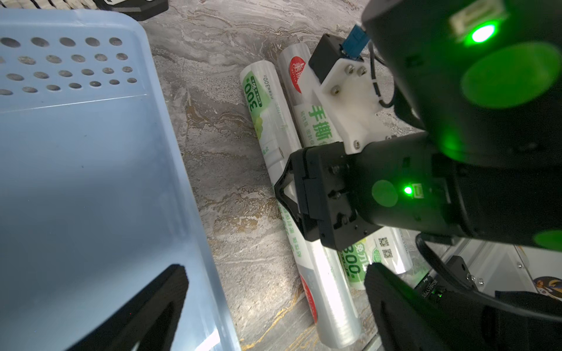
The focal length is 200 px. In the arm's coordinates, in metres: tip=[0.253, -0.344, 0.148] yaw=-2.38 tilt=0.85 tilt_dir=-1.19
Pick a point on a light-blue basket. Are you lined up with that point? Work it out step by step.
Light-blue basket: at (100, 220)
Spot straight below the gripper: (229, 252)
Error right in the picture ≈ -0.118 m
Error up in the picture ≈ 0.030 m
Picture right, in the arm's axes = (cos(yaw), sin(yaw)) = (cos(-2.38), sin(-2.38)) = (-0.724, -0.690)
Picture up, in the arm's axes = (-sin(yaw), cos(yaw)) = (0.690, -0.724)
Move = error right * picture right + error up * picture up = -0.118 * (-0.724, -0.690) + 0.030 * (0.690, -0.724) = (0.106, 0.060) m
Target = tip + move = (0.253, -0.344) + (0.106, 0.060) = (0.359, -0.284) m
Length of the move = sqrt(0.106^2 + 0.060^2) = 0.122 m
Lined up (within 0.02 m)? 0.122 >= 0.02, so no
